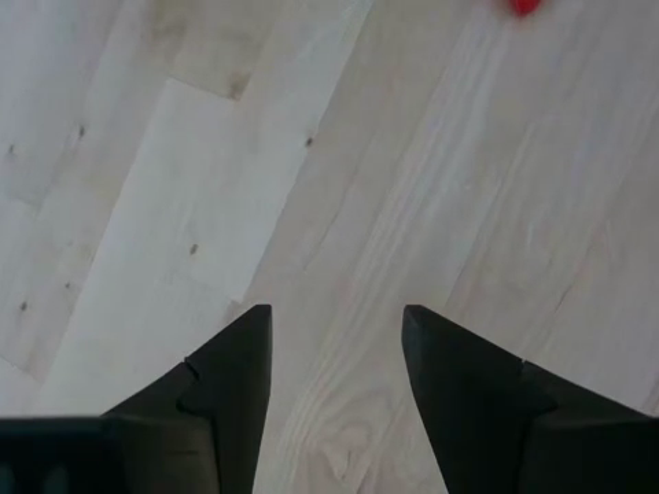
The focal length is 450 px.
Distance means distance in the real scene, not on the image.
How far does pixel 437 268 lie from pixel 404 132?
0.069m

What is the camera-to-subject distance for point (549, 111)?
0.213 meters

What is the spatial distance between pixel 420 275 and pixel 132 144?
17.5 centimetres

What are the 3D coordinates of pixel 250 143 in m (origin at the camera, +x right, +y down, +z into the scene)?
(-0.043, -0.055, 0.236)

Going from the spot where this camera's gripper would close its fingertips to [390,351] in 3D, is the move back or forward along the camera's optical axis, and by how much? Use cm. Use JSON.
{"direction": "forward", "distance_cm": 11.1}

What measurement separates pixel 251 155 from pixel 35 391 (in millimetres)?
192

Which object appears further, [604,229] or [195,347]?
[195,347]

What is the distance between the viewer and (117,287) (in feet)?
0.806

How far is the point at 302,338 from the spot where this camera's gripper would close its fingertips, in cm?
12.2

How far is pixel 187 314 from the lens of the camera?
0.238 meters

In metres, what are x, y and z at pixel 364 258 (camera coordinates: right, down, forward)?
(0.017, 0.006, 0.224)

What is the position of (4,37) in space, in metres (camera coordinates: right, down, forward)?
(-0.204, -0.132, 0.264)

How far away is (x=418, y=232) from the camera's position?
0.221m

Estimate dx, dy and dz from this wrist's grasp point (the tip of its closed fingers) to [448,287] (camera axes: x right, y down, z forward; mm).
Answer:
(54, -1, 108)

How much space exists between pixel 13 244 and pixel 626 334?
13.08 inches

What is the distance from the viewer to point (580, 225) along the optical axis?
209 mm

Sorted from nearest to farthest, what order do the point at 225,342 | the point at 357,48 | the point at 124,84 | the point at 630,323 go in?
the point at 225,342
the point at 630,323
the point at 357,48
the point at 124,84

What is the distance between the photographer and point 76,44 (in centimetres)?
25.6

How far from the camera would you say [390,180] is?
0.224 metres

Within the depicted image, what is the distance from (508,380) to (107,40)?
0.280 metres

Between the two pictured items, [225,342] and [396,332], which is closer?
[225,342]

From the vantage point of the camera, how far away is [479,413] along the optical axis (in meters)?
0.071

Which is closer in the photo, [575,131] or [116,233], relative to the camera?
[575,131]

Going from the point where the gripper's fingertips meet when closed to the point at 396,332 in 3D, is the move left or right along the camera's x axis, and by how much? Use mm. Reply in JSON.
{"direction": "right", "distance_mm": 30}

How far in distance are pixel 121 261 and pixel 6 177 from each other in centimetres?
9.7

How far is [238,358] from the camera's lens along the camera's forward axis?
74 mm

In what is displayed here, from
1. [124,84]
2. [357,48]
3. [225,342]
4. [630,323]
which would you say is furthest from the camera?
[124,84]
